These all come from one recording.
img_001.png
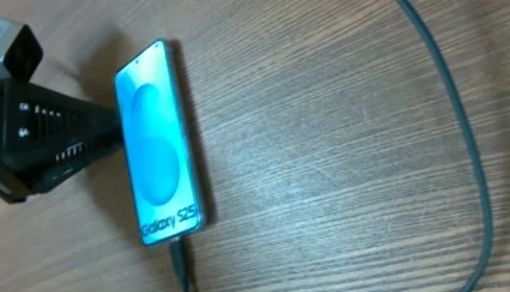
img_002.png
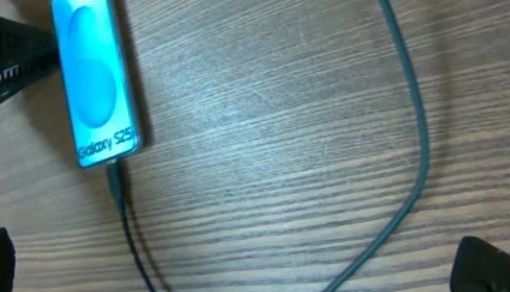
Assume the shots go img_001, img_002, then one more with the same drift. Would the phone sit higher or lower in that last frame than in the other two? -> higher
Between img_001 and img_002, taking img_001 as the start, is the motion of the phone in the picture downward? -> no
